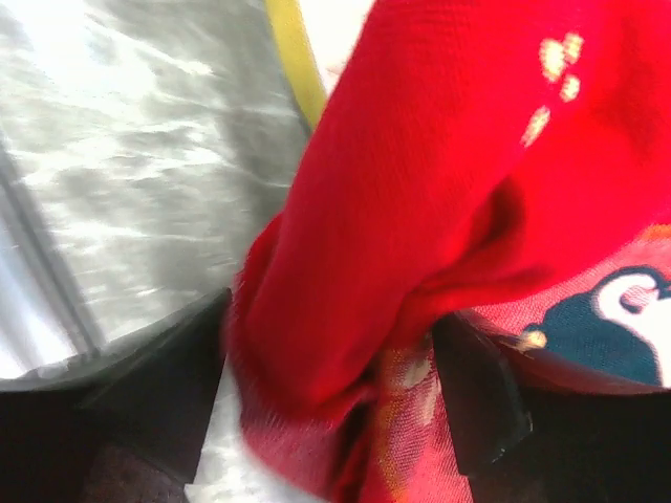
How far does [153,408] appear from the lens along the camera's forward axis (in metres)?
0.090

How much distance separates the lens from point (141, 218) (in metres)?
0.159

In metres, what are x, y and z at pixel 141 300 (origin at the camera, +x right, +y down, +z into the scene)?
(-0.084, 0.021, 0.169)

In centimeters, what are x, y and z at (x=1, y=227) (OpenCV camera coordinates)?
(-12.2, -0.8, 14.5)

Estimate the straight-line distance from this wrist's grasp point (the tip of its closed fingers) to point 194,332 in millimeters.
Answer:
51

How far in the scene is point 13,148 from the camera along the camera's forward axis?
0.139 metres

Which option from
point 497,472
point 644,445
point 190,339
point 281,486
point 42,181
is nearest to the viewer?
point 644,445

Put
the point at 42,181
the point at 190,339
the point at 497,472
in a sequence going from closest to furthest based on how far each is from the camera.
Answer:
the point at 497,472, the point at 190,339, the point at 42,181

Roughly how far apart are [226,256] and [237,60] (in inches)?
3.05

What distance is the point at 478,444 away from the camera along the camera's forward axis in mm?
95

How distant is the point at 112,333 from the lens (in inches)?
6.69

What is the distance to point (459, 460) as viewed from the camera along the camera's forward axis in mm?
112

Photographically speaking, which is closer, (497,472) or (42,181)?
(497,472)

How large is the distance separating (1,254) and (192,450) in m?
0.104

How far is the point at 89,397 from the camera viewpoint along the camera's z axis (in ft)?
0.221

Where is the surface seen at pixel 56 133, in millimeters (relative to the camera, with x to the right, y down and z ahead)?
(-100, -40, 141)

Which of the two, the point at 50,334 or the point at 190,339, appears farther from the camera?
the point at 50,334

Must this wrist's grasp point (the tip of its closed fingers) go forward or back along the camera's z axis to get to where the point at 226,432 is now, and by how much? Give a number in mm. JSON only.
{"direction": "forward", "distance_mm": 55}

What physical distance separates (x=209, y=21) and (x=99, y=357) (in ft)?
0.394

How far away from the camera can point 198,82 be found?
15.1 cm

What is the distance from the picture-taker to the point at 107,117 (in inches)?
5.70

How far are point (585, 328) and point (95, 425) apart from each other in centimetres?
16.3

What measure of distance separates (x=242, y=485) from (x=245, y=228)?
14.3 centimetres

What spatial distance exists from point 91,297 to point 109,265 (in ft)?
0.049

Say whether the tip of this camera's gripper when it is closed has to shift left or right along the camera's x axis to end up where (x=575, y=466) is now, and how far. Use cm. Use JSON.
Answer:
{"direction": "right", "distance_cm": 3.9}

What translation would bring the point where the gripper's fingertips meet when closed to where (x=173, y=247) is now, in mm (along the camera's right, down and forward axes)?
(-64, -19, 18)

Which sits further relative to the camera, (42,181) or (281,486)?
(281,486)
